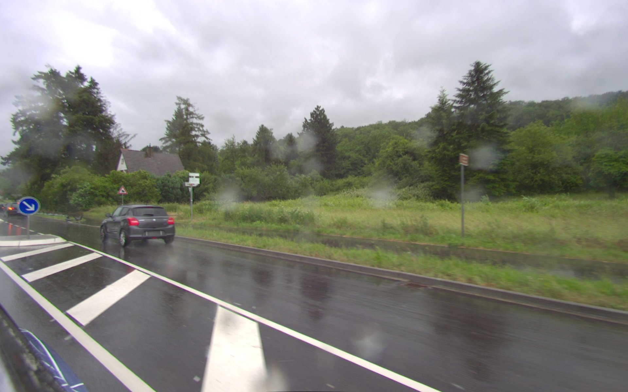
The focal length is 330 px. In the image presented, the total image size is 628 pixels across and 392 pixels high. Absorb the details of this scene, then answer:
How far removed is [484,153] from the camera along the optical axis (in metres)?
38.1

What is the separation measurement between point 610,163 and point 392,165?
80.3 feet

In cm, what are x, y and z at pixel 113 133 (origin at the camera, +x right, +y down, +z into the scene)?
(-3238, -980, 5384)

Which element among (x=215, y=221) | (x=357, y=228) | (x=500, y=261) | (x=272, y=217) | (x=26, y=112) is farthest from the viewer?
(x=26, y=112)

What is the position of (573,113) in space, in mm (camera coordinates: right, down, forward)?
(40451, -12164, 49885)

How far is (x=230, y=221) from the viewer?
20287 millimetres

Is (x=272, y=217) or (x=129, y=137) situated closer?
(x=272, y=217)

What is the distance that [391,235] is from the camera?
12.6 m

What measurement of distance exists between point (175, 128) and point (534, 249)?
75029 mm

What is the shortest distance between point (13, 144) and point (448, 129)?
69663 millimetres

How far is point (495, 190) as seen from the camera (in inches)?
1485

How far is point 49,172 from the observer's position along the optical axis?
156ft

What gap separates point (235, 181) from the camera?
51.8m

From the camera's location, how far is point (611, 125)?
42.2 m

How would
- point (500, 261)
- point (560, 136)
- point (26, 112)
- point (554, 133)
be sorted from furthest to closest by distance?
1. point (26, 112)
2. point (560, 136)
3. point (554, 133)
4. point (500, 261)

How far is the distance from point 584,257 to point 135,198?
40.7 metres

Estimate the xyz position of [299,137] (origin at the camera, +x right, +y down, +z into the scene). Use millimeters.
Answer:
(-2166, -13109, 76627)

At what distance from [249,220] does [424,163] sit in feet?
128

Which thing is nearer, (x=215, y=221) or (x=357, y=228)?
(x=357, y=228)

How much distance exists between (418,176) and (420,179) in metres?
0.62

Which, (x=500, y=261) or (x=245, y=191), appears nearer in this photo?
(x=500, y=261)

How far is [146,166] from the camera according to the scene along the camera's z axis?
4780 cm

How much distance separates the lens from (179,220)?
11039 millimetres
